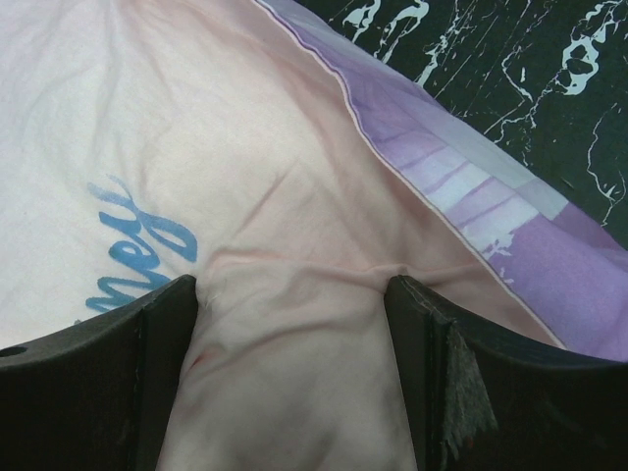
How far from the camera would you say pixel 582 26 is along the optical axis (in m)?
0.27

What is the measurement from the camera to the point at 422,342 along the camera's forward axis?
108 millimetres

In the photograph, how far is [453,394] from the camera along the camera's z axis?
8.8cm

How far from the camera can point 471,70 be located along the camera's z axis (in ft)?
0.95

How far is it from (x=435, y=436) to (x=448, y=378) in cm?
2.0

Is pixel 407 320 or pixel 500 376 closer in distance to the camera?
pixel 500 376

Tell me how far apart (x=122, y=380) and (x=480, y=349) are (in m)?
0.08

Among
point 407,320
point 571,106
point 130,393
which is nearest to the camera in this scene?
point 130,393

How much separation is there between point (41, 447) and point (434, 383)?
8.5cm

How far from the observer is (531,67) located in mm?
277

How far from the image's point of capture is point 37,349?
7.5 centimetres

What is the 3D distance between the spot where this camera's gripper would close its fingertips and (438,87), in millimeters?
222

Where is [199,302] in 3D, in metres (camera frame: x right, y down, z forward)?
(-0.044, 0.024, 0.147)

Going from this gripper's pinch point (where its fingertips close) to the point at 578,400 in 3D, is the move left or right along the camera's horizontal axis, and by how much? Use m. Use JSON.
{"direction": "right", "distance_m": 0.044}

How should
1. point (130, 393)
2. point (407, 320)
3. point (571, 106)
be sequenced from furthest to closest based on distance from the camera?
point (571, 106) → point (407, 320) → point (130, 393)

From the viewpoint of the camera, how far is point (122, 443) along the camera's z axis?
0.09 metres

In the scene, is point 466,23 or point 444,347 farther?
point 466,23

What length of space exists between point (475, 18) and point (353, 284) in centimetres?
26.0

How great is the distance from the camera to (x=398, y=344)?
0.445ft

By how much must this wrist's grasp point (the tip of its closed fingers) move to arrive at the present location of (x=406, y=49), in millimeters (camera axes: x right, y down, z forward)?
(81, -168, 156)

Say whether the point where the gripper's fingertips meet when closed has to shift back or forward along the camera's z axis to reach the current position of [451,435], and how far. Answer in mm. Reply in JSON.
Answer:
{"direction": "back", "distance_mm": 60}

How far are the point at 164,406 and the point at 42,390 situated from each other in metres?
0.06

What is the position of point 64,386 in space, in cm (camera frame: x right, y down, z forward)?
(-4.3, 2.5, 6.6)

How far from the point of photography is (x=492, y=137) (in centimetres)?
28.1

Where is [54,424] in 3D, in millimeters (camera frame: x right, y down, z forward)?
(-44, 31, 64)

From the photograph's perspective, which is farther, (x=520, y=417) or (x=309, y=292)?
(x=309, y=292)

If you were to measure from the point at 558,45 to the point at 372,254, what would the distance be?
0.792ft
